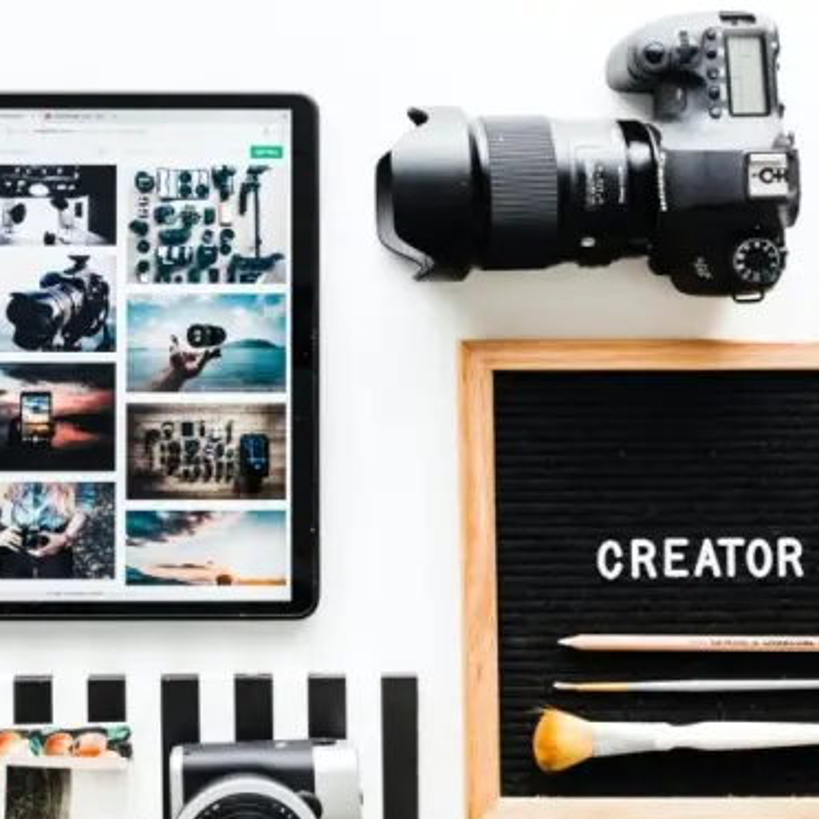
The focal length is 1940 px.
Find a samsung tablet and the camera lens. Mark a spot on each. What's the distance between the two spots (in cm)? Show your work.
Samsung tablet: at (100, 355), depth: about 106.9 cm
Camera lens: at (516, 192), depth: about 101.2 cm
Offset in the image plane: about 23.8 cm
Depth offset = 106.9 - 101.2 = 5.7 cm
Total distance = sqrt(offset in the image plane^2 + depth offset^2) = sqrt(23.8^2 + 5.7^2) = 24.5 cm
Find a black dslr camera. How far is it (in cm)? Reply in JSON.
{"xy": [615, 172], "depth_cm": 101.7}
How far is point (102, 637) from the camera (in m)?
1.07
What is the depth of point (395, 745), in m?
1.07
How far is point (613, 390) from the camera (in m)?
1.07
